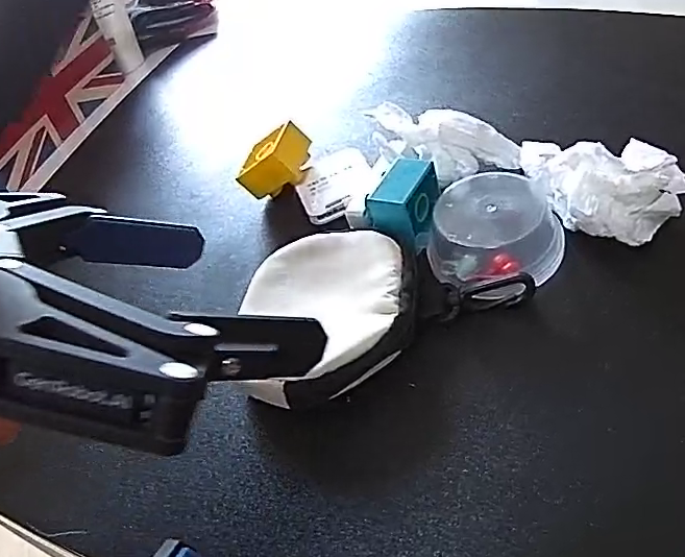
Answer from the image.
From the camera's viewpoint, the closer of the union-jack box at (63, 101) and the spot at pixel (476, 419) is the spot at pixel (476, 419).
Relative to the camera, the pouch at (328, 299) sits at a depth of 0.265 metres.
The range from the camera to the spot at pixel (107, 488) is 0.253 metres.
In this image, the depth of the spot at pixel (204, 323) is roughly 0.171 metres.
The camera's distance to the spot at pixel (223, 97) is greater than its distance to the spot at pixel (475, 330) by 0.220 metres.
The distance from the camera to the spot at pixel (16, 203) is 0.225 metres.
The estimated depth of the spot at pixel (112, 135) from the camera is 0.493 metres.
